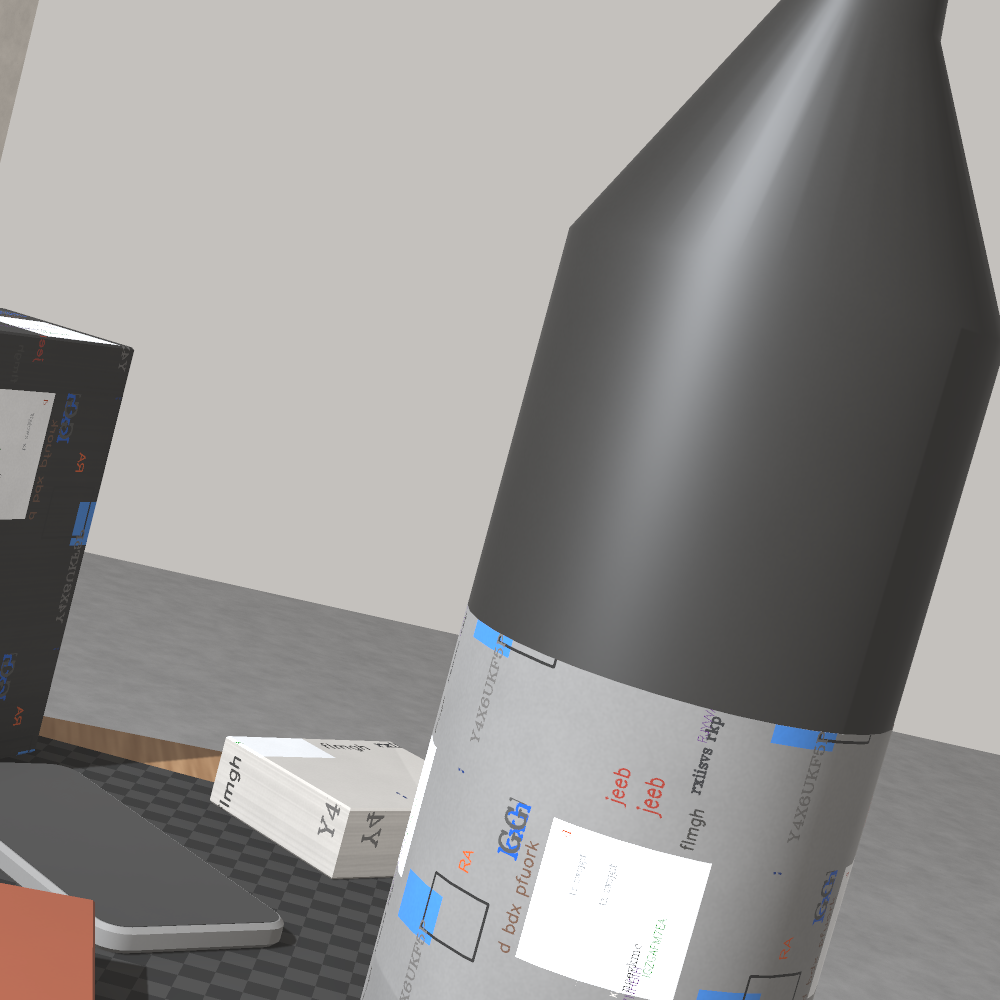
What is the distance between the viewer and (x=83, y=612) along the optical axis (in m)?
4.309

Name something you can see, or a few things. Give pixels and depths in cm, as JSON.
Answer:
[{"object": "box", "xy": [323, 799], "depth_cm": 71.4}]

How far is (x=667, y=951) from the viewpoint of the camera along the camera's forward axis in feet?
1.188

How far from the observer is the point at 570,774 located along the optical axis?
36.3cm

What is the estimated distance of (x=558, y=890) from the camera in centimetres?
36.3

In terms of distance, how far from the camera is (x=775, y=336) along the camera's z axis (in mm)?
350

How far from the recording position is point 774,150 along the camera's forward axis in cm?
36.0

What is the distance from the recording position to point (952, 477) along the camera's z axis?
14.66 inches

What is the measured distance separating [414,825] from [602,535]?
0.076 metres

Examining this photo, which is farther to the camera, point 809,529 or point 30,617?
point 30,617

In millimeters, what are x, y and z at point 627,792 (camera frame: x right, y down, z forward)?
(23, 53, 359)

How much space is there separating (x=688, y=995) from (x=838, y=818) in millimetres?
43

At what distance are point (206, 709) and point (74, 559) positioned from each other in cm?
306.6

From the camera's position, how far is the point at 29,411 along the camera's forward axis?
695mm

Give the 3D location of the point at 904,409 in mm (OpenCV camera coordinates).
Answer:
(72, -16, 357)

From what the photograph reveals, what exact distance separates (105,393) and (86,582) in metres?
3.987

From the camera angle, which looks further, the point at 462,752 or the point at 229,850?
the point at 229,850

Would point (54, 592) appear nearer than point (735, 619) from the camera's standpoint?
No
